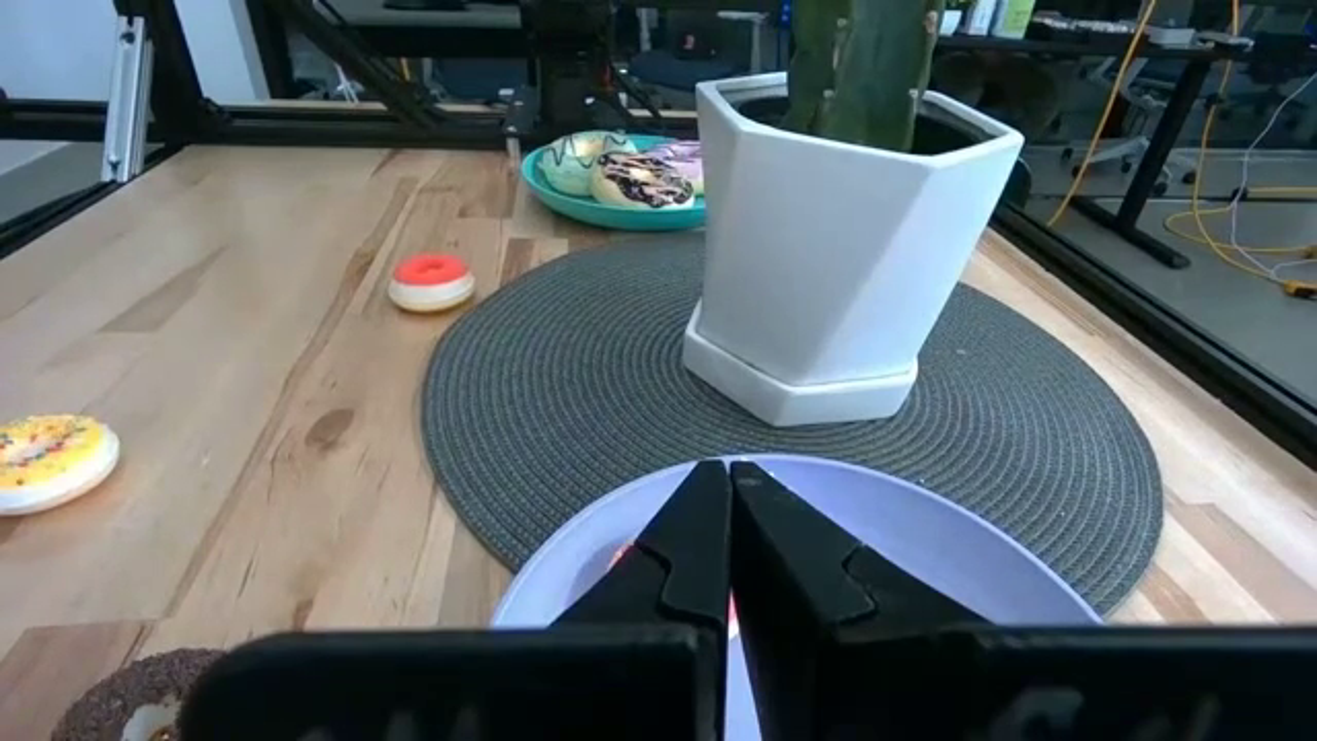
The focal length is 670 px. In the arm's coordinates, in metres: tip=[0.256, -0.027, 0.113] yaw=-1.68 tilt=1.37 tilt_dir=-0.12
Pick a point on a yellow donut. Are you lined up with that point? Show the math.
Yellow donut: at (56, 449)
Going straight down, the gripper lands: below the image
Gap right in the image ≈ -0.249 m
Gap up in the image ≈ 0.124 m
Image right, in the arm's axes = (cos(yaw), sin(yaw)) = (cos(-1.68), sin(-1.68)) = (-0.109, -0.994)
Image up, in the arm's axes = (-sin(yaw), cos(yaw)) = (0.994, -0.109)
Move = gap right × image right + gap up × image up = -0.249 × (-0.109, -0.994) + 0.124 × (0.994, -0.109) = (0.150, 0.234) m
Goal = tip + move = (0.256, -0.027) + (0.150, 0.234) = (0.406, 0.207) m
Distance to move = √(0.150² + 0.234²) = 0.278 m
Lined up (within 0.02 m)? 0.278 ≥ 0.02, so no
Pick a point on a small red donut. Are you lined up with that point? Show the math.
Small red donut: at (426, 268)
Going straight down, the gripper lands: below the image
Gap right in the image ≈ -0.155 m
Gap up in the image ≈ 0.300 m
Image right, in the arm's axes = (cos(yaw), sin(yaw)) = (cos(-1.68), sin(-1.68)) = (-0.109, -0.994)
Image up, in the arm's axes = (-sin(yaw), cos(yaw)) = (0.994, -0.109)
Move = gap right × image right + gap up × image up = -0.155 × (-0.109, -0.994) + 0.300 × (0.994, -0.109) = (0.315, 0.121) m
Goal = tip + move = (0.256, -0.027) + (0.315, 0.121) = (0.571, 0.094) m
Distance to move = √(0.315² + 0.121²) = 0.337 m
Lined up (within 0.02 m)? 0.337 ≥ 0.02, so no
